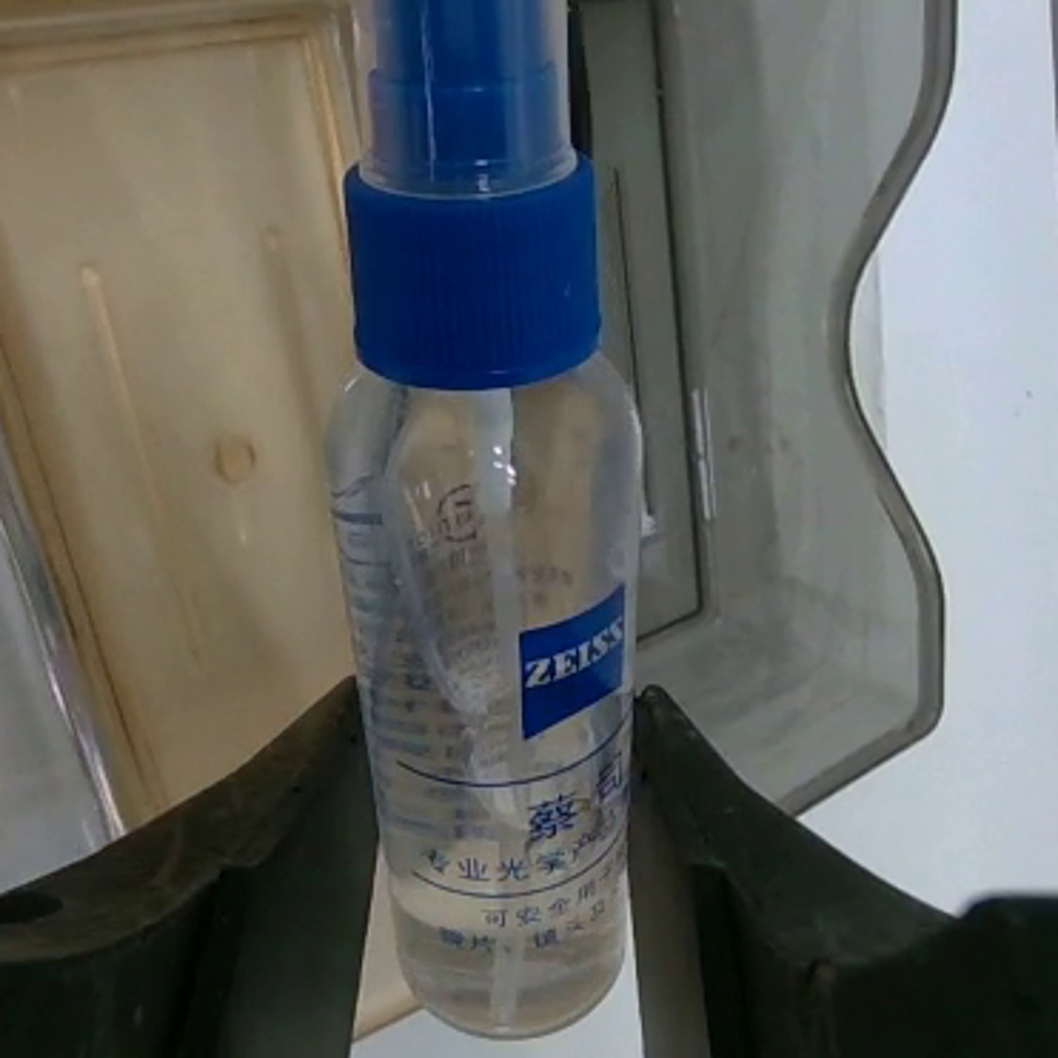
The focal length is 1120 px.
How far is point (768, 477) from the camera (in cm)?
24.9
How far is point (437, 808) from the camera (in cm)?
11.9
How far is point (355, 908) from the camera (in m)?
0.12
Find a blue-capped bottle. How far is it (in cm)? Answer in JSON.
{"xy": [486, 440], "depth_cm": 9.7}
